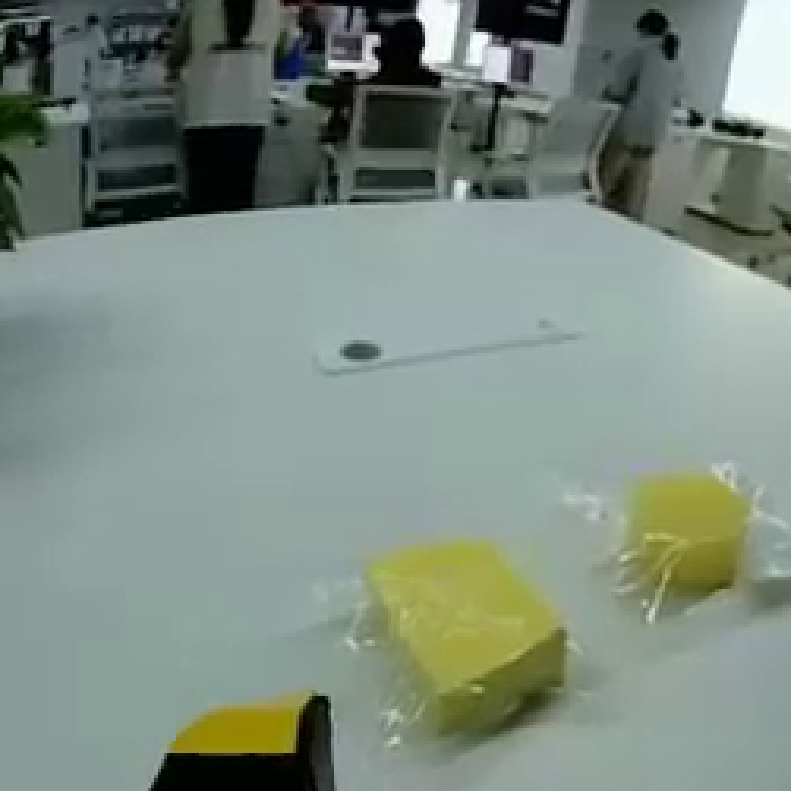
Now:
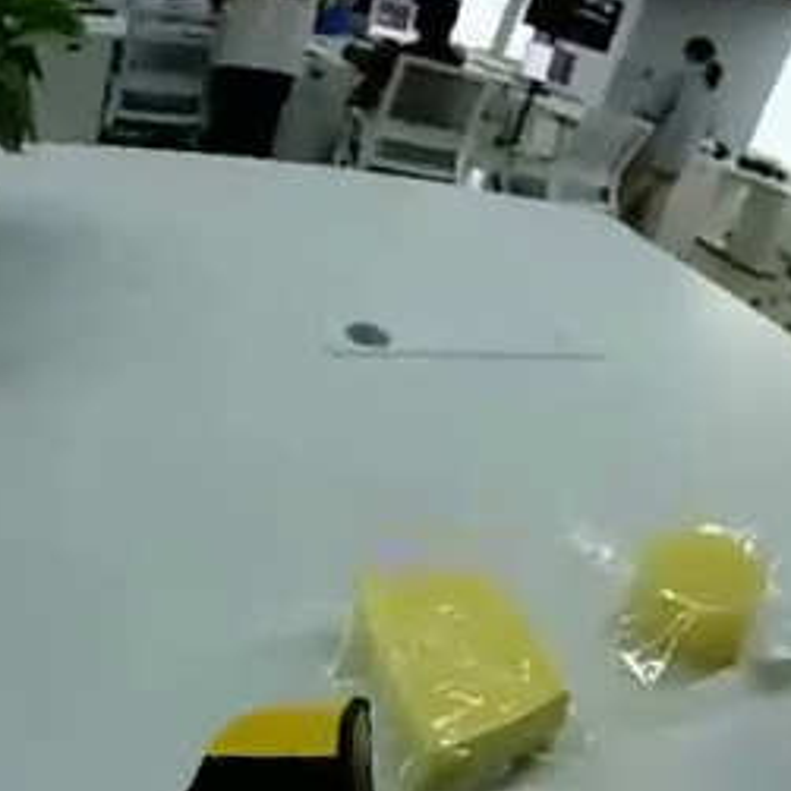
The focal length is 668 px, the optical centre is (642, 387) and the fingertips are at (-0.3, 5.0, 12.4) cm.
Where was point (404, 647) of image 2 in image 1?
[413, 606]
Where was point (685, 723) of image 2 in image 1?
[686, 649]
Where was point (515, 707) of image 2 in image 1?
[515, 646]
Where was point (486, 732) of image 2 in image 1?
[492, 670]
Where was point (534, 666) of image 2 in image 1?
[530, 611]
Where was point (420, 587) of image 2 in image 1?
[422, 558]
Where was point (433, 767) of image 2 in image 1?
[447, 709]
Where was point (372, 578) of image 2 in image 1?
[378, 557]
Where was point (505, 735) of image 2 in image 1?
[511, 673]
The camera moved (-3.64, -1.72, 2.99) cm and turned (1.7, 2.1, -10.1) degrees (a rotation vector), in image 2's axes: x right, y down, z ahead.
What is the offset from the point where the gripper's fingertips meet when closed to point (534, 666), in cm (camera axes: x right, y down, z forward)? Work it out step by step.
Same point in image 1: (530, 611)
Lens distortion: noticeable, but triangulation still works here
With the camera's turn undone = (530, 611) rotated by (-1.7, -2.1, 10.1) degrees = (463, 609)
Disparity in x = 463 - 534 = -71 px
Pixels from centre = 463 - 642 = -179 px
Depth = (focal length * move right - pixels from centre * move ahead) / disparity = (668 * (-3.64) - (-179) * 2.99) / (-71) = (-2431.52 - (-535.21)) / (-71) = -1896.31 / (-71) = 26.7 cm
Right of the camera ~ -4.7 cm
Down from the camera ~ 12.1 cm
Offset = (right, down, depth) - fingertips = (-4.7, 12.1, 26.7) - (-0.3, 5.0, 12.4) = (-4.4, 7.1, 14.3) cm
Between the fingers? no
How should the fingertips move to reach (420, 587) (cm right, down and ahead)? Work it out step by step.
Same point in image 1: (422, 558)
Lens distortion: noticeable, but triangulation still works here
With the camera's turn undone = (422, 558) rotated by (-1.7, -2.1, 10.1) degrees = (364, 537)
Disparity in x = 364 - 420 = -56 px
Pixels from centre = 364 - 642 = -278 px
Depth = (focal length * move right - pixels from centre * move ahead) / disparity = (668 * (-3.64) - (-278) * 2.99) / (-56) = (-2431.52 - (-831.22)) / (-56) = -1600.3 / (-56) = 28.6 cm
Right of the camera ~ -10.2 cm
Down from the camera ~ 9.2 cm
Offset = (right, down, depth) - fingertips = (-10.2, 9.2, 28.6) - (-0.3, 5.0, 12.4) = (-9.9, 4.2, 16.2) cm
Between the fingers? no
